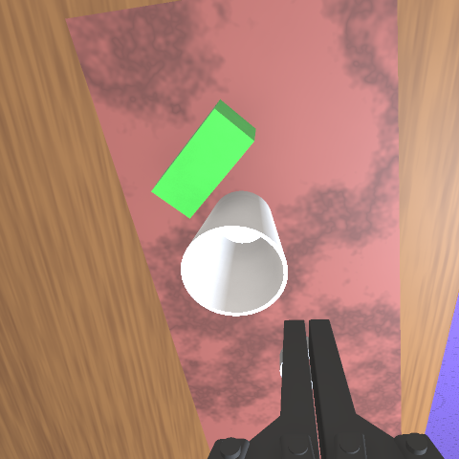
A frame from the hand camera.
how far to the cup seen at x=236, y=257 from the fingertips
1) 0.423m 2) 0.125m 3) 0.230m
3
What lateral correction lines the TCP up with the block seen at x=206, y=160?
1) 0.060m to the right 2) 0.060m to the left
2
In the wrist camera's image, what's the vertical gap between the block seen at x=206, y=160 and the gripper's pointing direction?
0.003m up
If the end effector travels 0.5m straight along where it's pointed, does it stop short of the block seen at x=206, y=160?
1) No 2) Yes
1
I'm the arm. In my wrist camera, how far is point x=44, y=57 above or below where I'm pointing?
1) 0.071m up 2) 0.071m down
1
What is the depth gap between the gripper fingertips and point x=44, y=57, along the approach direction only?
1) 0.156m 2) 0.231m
2
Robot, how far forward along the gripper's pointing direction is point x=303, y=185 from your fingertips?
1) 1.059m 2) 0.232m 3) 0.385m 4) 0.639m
2
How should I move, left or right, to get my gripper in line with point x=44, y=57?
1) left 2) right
1
